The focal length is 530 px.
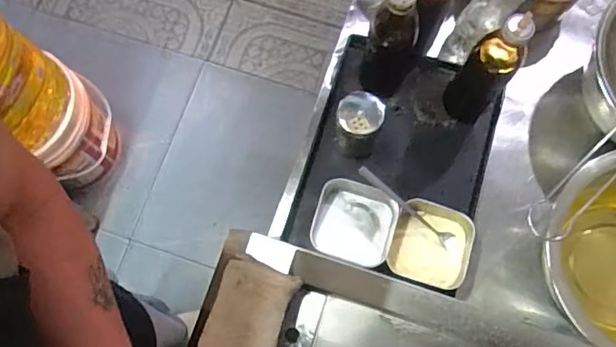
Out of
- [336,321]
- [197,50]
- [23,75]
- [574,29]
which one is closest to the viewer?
[336,321]

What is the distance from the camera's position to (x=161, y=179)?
5.912 ft

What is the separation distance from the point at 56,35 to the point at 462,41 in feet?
4.582

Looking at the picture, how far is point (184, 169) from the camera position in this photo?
1770mm

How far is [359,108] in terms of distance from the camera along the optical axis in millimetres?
699

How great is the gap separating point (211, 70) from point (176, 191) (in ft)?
1.385

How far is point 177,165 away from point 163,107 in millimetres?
195

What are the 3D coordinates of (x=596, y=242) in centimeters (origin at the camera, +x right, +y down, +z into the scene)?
(40.5, 9.7, 75.1)

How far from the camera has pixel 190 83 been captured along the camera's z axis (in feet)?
5.592

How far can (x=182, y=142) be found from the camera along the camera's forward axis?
1.769 meters

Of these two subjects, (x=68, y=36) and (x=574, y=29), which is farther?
(x=68, y=36)

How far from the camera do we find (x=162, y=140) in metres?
1.795

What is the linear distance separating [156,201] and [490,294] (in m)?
1.314

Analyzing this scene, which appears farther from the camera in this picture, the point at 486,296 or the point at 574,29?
the point at 574,29

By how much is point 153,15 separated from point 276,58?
40.1cm

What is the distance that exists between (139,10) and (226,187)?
2.003 ft

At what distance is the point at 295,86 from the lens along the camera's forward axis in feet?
5.559

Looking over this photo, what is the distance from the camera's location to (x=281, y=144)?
5.277ft

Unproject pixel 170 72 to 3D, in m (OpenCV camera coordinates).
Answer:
(-0.440, -0.322, 1.705)

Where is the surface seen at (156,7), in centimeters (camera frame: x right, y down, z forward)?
(-46.5, -51.3, 164.6)

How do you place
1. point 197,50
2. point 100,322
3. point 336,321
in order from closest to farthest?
1. point 100,322
2. point 336,321
3. point 197,50

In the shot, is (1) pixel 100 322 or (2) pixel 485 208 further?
(2) pixel 485 208

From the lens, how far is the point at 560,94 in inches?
32.06
